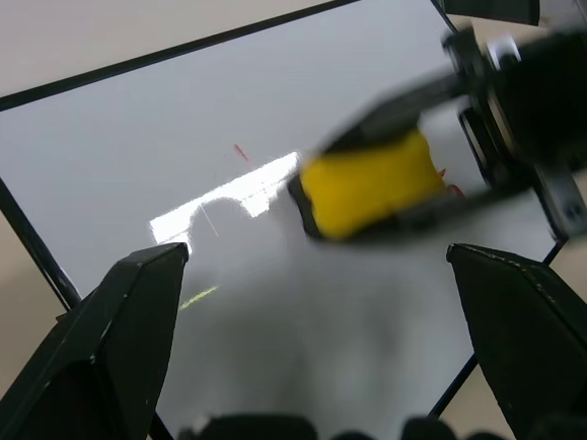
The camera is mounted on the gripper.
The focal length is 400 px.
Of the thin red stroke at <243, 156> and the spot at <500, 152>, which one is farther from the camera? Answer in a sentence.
In terms of distance to the camera, between the spot at <500, 152> and the thin red stroke at <243, 156> the larger belongs to the thin red stroke at <243, 156>.
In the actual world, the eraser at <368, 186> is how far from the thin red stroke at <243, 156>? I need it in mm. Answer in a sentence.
From the eraser at <368, 186> to the thin red stroke at <243, 156> it is 57 mm.
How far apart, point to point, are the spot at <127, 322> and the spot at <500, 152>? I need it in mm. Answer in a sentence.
The estimated distance from the spot at <500, 152> to the spot at <127, 322> is 136 mm.
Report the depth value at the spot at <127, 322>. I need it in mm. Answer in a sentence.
From where the picture was taken, the spot at <127, 322> is about 67 mm away.
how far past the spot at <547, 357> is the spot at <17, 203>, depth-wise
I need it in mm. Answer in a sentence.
Seen from the camera, the spot at <17, 203> lies further off than the spot at <547, 357> by about 57 mm.
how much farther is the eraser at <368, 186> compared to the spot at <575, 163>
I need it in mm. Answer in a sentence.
How much farther the eraser at <368, 186> is than the spot at <575, 163> from the camera: 29 mm.
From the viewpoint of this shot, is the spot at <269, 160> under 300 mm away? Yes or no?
Yes
